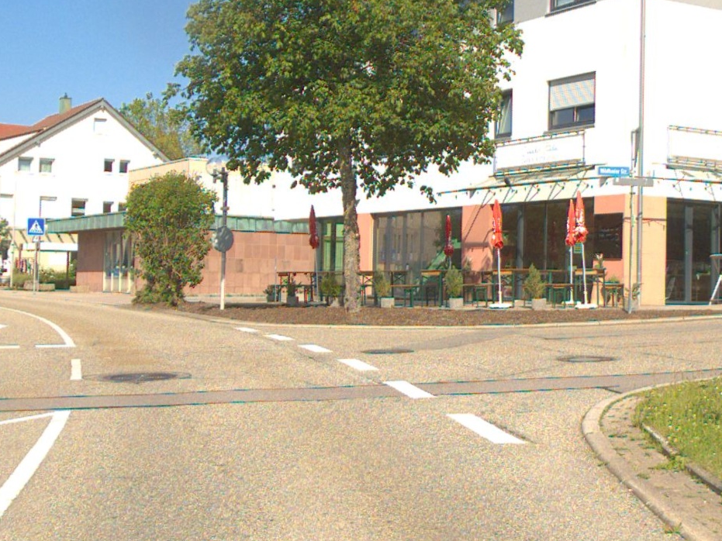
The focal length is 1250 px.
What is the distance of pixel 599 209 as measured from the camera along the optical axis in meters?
29.6

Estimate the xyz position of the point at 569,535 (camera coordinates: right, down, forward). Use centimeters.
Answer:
(113, 136, 679)

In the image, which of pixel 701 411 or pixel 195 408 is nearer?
pixel 701 411

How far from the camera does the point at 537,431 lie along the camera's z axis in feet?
35.3

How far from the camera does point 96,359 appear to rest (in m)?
18.8

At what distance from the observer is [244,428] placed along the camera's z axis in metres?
11.1

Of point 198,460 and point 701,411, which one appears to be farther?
point 701,411

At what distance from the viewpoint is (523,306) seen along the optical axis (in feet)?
95.7

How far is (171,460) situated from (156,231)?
27407mm

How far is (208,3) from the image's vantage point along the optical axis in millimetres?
25777

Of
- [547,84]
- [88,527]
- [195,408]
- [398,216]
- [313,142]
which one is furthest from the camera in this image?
[398,216]

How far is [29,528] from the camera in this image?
7102 mm

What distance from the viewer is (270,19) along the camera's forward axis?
25.5 meters

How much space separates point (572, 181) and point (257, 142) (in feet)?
25.4

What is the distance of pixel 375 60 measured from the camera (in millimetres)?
25967

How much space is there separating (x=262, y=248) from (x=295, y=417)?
44.8 meters

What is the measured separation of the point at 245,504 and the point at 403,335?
50.2 ft

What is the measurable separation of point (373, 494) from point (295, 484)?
54 centimetres

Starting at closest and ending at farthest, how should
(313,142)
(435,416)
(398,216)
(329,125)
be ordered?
1. (435,416)
2. (329,125)
3. (313,142)
4. (398,216)

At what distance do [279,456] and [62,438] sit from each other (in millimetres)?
2232

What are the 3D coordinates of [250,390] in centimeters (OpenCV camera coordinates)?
(-123, 128, 1404)

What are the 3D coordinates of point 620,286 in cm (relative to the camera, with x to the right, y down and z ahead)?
(537, 32, 2586)

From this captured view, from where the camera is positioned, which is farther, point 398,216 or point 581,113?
point 398,216
